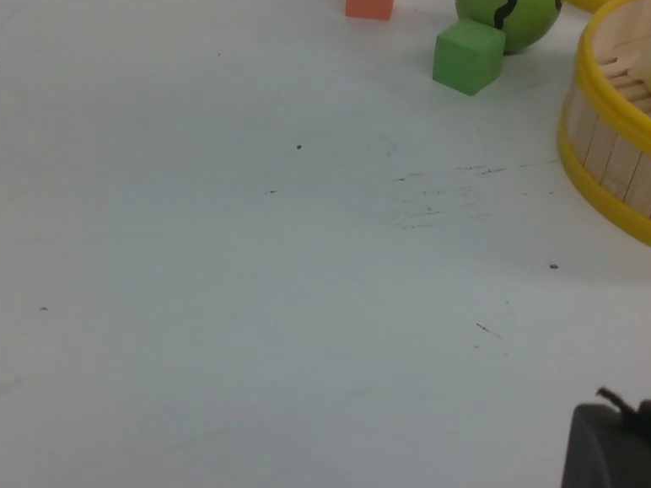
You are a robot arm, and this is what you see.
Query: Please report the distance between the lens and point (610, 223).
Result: 43.2 cm
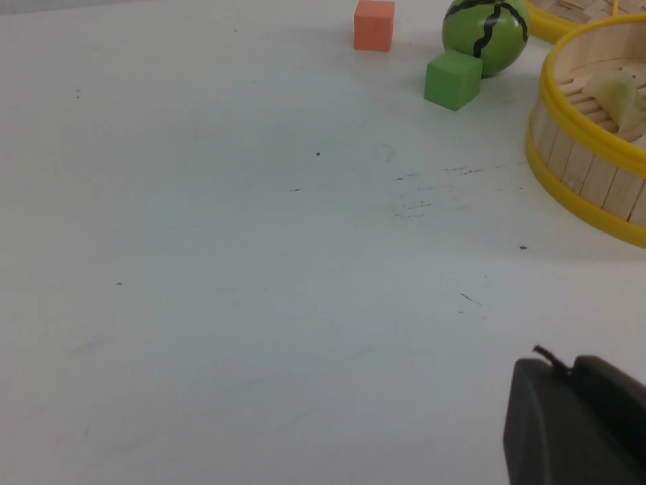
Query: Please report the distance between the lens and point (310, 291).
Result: 38.5 cm
